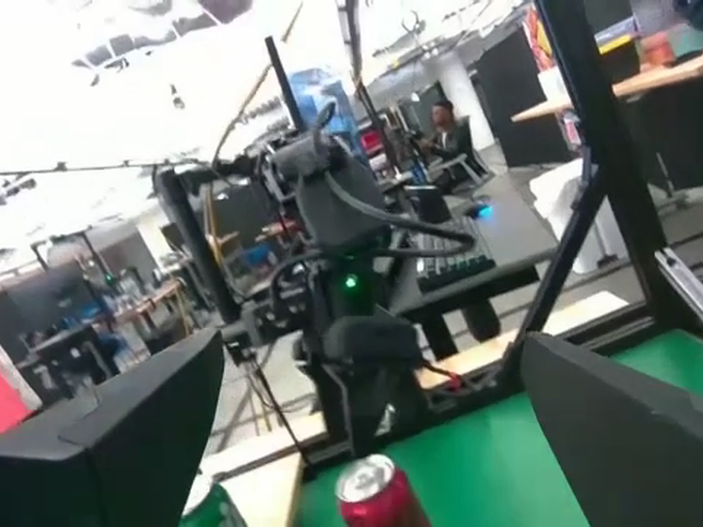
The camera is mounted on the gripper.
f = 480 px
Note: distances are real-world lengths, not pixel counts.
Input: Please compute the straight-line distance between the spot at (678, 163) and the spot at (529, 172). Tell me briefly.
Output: Roughly 1.87 meters.
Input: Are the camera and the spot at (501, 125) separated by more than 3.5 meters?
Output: Yep
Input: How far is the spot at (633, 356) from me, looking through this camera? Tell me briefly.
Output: Depth: 0.60 meters.
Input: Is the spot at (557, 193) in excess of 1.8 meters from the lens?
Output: Yep
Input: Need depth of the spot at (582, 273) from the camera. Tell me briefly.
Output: 2.87 meters.
